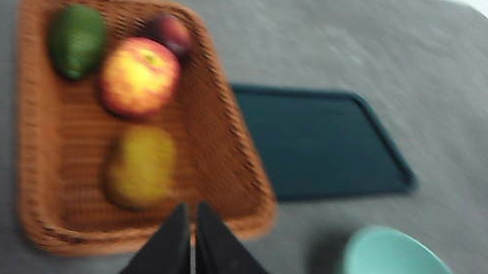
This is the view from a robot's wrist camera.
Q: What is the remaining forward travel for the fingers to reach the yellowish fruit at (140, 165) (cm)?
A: 20.8
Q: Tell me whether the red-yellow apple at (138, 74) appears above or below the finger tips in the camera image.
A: above
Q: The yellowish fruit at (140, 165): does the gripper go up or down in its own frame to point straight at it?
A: down
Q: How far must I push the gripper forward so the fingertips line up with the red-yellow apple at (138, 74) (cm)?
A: 27.7
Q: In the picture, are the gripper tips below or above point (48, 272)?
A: above
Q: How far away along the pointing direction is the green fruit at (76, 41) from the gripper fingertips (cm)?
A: 30.9
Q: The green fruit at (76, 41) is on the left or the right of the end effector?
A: left
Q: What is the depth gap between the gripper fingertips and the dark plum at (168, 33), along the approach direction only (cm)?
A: 34.8
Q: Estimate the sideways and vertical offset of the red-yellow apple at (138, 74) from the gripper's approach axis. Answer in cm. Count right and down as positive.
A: -4.9, 4.1
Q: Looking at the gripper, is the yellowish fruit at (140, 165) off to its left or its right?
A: left
